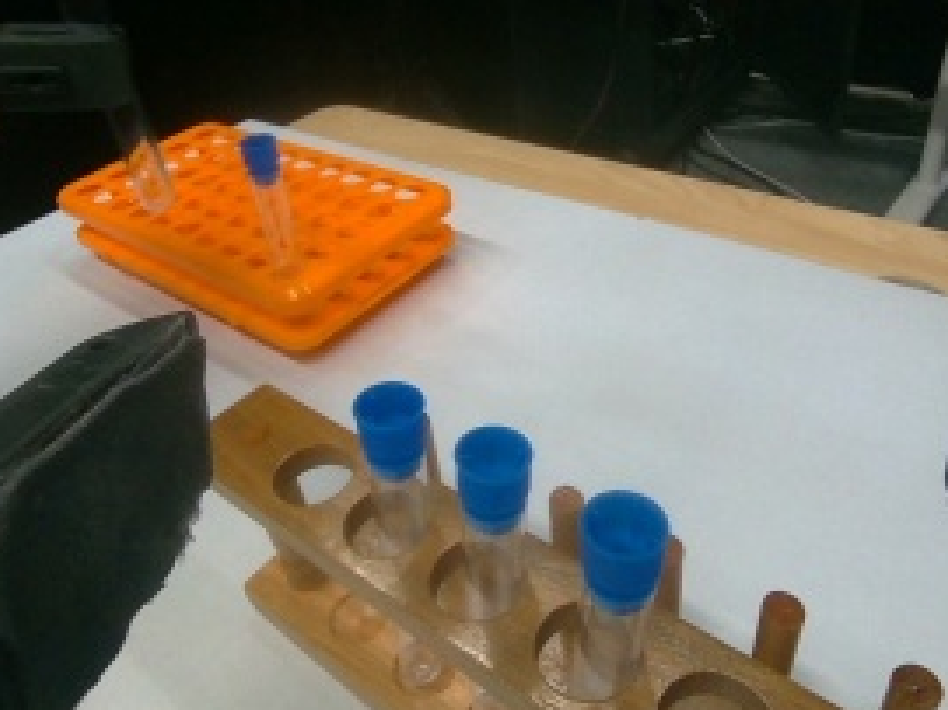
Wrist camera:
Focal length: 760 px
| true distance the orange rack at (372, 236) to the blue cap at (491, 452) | 25.4 cm |
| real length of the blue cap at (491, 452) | 2.2 cm |
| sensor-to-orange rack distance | 39.5 cm |
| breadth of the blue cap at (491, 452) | 1.4 cm |
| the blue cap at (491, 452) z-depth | 15.8 cm |
